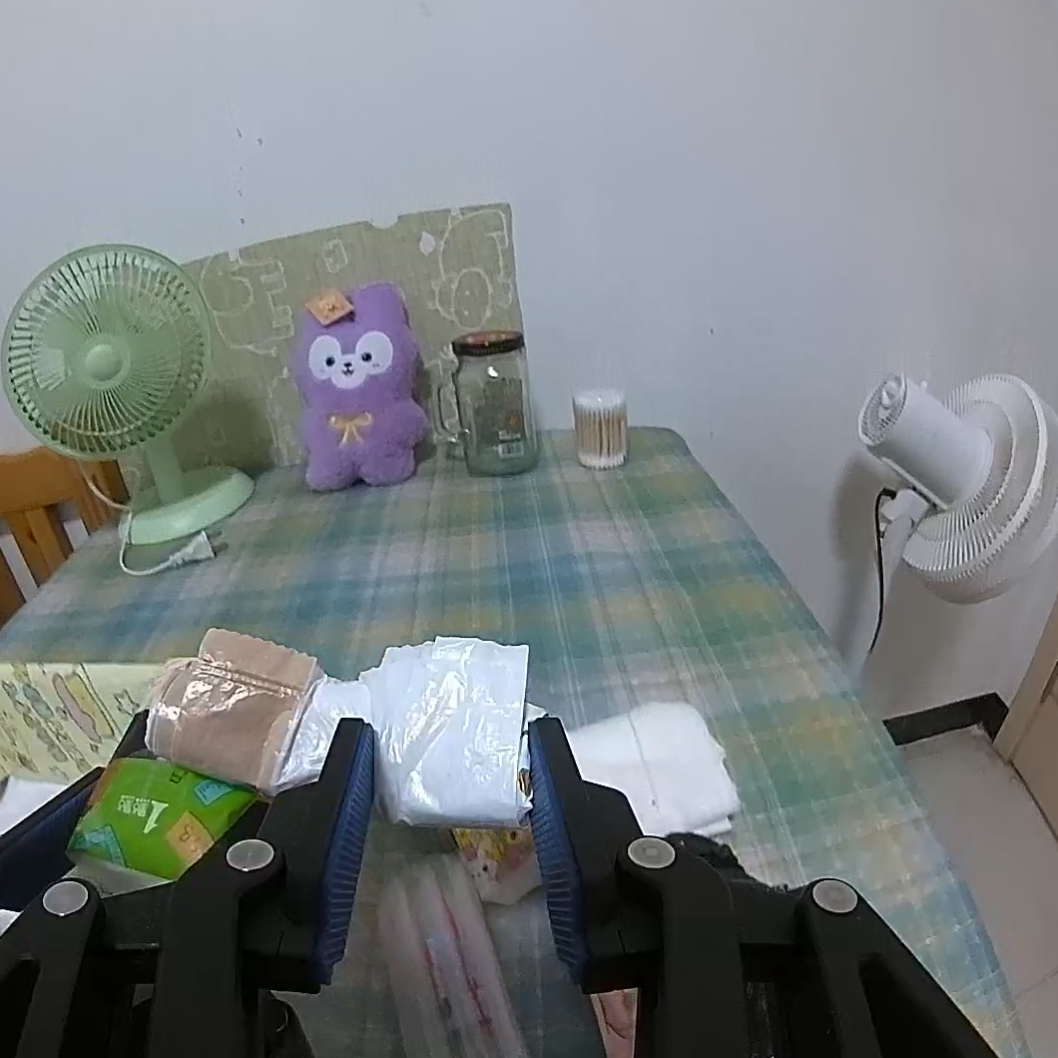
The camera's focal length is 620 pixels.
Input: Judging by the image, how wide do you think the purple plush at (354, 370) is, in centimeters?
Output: Approx. 12.2 centimeters.
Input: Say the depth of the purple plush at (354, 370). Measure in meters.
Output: Approx. 0.603 meters.
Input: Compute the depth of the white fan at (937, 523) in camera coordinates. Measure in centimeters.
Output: Approx. 54.6 centimeters.
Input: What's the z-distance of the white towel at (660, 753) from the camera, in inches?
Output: Approx. 10.4 inches.
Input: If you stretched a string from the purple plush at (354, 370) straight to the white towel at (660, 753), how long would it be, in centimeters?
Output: Approx. 49.1 centimeters.
